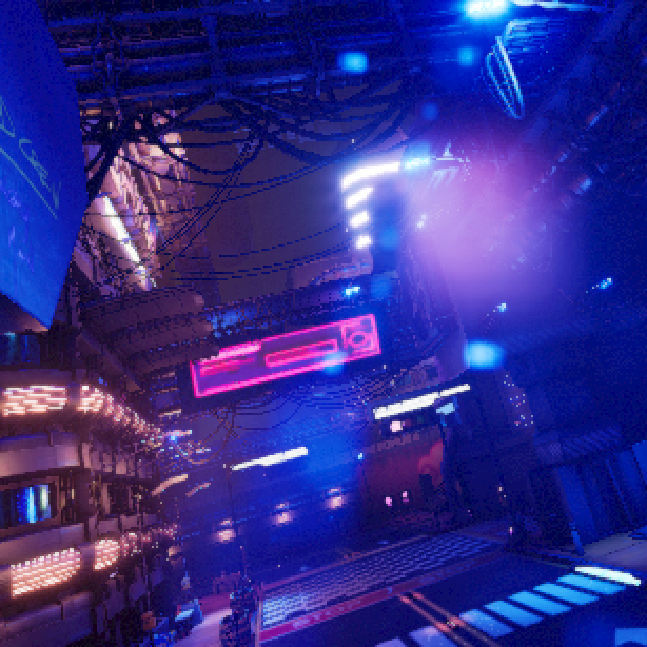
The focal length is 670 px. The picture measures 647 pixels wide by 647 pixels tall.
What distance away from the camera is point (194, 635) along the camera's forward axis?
112 ft

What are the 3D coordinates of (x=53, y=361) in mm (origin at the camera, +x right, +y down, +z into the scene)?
(-8824, 936, 24642)

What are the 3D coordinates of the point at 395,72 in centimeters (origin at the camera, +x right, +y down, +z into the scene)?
(197, -692, 1751)

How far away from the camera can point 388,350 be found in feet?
156

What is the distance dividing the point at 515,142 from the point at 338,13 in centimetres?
655

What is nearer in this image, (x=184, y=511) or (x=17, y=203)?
(x=17, y=203)

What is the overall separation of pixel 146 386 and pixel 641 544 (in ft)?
88.6

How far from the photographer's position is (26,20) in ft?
35.8

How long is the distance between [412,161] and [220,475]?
5241 centimetres

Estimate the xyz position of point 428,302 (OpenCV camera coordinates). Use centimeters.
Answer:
(443, -102, 2774)

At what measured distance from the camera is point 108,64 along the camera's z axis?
16217 mm

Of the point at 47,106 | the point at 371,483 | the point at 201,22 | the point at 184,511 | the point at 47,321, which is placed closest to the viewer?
the point at 47,321

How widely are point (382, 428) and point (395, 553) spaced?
13961 mm

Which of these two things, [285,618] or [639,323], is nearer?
[639,323]

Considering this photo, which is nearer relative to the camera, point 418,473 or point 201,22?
point 201,22

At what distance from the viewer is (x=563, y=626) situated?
17.8 metres

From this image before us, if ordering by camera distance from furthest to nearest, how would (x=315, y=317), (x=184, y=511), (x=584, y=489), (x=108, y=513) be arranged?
(x=184, y=511)
(x=315, y=317)
(x=108, y=513)
(x=584, y=489)

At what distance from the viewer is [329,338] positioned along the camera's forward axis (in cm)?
4705

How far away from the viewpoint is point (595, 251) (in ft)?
97.6

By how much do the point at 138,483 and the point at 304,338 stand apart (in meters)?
14.1

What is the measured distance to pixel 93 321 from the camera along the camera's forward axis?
92.3ft

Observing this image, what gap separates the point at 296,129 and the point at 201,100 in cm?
251

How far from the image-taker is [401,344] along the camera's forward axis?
48264 mm
